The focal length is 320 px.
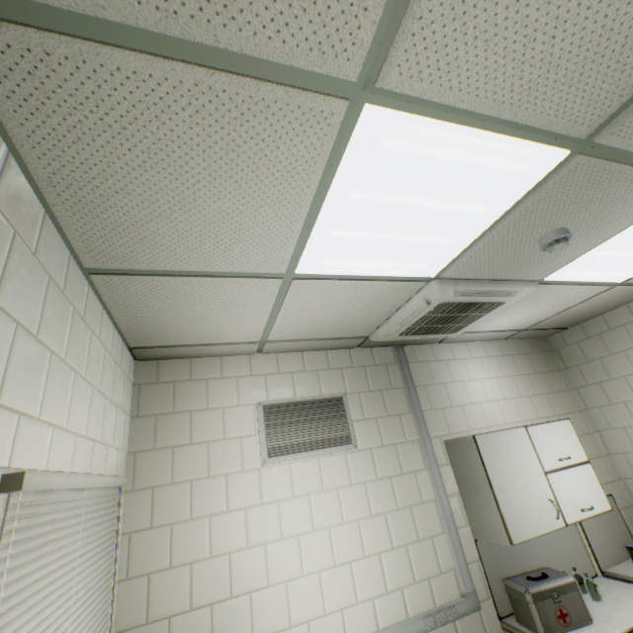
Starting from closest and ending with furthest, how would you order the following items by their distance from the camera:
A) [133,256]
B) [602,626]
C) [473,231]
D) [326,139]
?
[326,139]
[133,256]
[473,231]
[602,626]

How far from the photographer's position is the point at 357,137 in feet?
3.56

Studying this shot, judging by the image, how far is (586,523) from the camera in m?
3.11

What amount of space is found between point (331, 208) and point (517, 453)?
2751mm

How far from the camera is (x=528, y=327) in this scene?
3619 mm

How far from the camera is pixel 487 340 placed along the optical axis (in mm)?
3816

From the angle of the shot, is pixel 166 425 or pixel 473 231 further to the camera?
pixel 166 425

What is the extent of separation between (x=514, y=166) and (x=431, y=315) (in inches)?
53.4

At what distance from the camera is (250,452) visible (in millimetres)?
2525

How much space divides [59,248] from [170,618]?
7.46 feet

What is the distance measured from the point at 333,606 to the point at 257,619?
0.54 metres

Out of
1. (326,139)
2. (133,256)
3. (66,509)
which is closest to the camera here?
(326,139)

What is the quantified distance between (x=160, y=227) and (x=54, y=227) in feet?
1.25

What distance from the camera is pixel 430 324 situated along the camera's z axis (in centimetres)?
274

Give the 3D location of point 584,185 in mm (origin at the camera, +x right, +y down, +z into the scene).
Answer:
(1275, -625, 1509)

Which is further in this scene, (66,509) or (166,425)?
(166,425)

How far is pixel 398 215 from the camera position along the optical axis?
1481mm

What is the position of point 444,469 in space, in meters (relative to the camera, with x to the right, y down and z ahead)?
(1.19, 1.42, 2.94)

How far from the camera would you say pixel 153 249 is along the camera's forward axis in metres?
1.42

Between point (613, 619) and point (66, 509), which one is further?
point (613, 619)

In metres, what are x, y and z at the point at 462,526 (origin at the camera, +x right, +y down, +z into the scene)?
(1.27, 1.83, 2.75)

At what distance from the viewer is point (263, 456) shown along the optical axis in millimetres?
2527

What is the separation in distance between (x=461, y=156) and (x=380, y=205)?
35 cm
